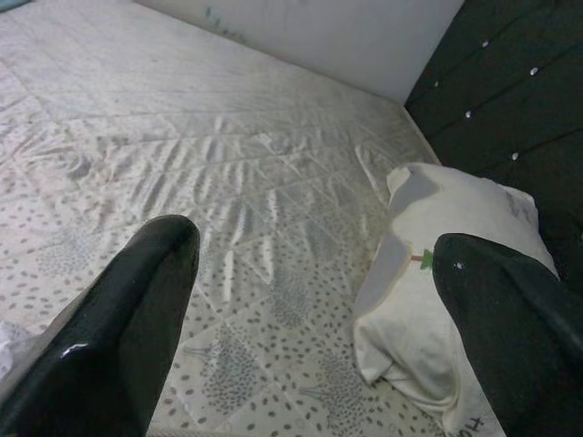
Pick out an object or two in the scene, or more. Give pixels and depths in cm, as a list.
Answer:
- pillow (410,312): 46.5 cm

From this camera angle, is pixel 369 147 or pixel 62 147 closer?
pixel 62 147

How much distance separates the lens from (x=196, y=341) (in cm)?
43.8

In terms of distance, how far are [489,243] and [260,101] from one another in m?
1.006

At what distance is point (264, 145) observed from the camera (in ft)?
2.795

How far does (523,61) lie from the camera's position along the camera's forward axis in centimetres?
96.1

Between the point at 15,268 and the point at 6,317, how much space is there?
6.6 centimetres

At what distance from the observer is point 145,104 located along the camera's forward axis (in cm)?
79.2

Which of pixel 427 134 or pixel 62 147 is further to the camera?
pixel 427 134

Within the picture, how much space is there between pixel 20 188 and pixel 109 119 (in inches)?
9.70

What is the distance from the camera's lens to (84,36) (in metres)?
0.922

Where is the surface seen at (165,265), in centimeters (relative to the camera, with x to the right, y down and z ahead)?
(-2.7, 1.0, 7.6)

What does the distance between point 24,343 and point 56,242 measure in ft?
0.460

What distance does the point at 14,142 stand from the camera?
1.876 ft

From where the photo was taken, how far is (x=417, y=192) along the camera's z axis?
695 millimetres

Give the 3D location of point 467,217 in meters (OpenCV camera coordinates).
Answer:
(0.279, -0.003, 0.594)

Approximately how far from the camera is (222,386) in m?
0.410

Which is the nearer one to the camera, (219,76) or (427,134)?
(219,76)
